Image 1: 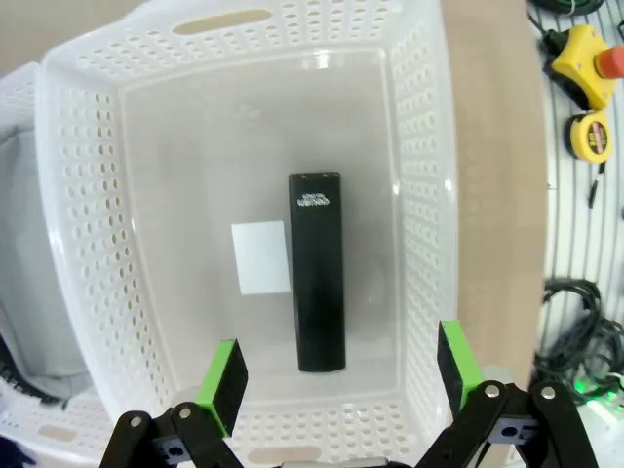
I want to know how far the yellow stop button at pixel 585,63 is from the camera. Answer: 27.0 cm
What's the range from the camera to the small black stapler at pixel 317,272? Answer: 19.2 cm
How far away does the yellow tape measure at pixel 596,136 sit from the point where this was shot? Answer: 30.2 cm
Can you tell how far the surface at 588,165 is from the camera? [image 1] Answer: 34.8 cm
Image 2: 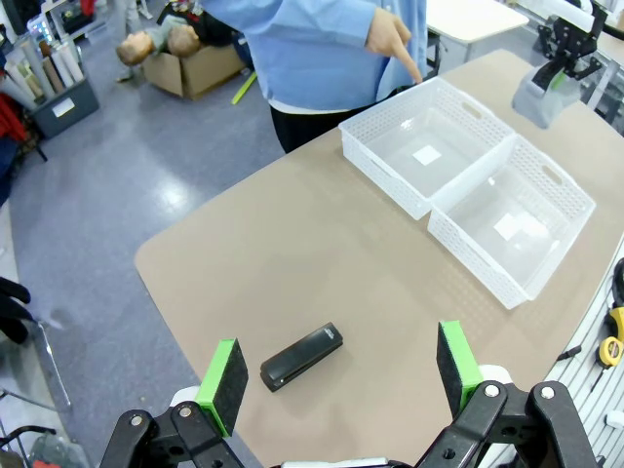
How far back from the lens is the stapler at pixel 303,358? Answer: 43.3 cm
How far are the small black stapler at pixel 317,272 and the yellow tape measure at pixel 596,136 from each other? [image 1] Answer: 36.9 cm
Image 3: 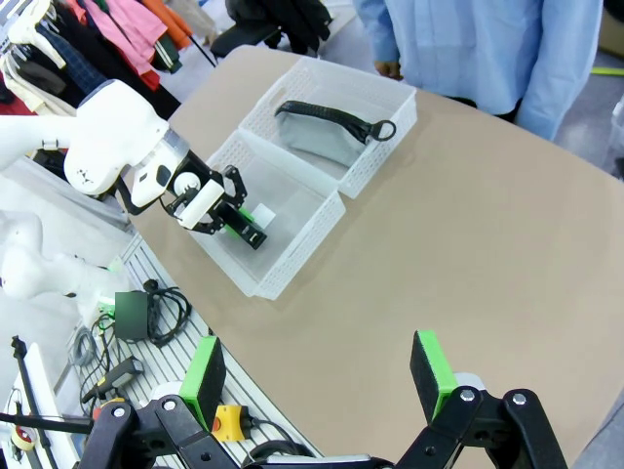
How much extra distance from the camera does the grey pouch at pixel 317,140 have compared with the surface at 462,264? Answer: 14.7 cm
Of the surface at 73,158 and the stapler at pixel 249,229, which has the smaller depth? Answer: the surface at 73,158
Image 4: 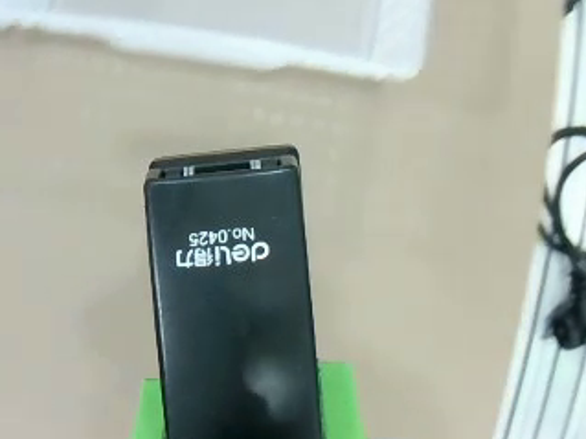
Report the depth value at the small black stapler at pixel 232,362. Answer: 11.2 cm
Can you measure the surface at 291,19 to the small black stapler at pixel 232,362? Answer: 29.7 cm
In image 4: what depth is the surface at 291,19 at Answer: 37.4 cm
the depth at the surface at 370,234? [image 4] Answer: 39.2 cm
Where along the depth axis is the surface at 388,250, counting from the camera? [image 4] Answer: 39.4 cm
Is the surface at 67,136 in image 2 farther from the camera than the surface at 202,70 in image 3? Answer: no
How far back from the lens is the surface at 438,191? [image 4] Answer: 39.4 cm
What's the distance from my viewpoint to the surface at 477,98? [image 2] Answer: 76.5 cm
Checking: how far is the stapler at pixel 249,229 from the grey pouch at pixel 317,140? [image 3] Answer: 20.1 cm
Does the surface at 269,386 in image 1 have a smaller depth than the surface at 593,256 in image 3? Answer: yes
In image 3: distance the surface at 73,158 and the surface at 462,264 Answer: 58.8 cm
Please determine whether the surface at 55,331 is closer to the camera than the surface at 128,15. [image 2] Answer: yes
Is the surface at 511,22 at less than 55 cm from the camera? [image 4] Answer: yes
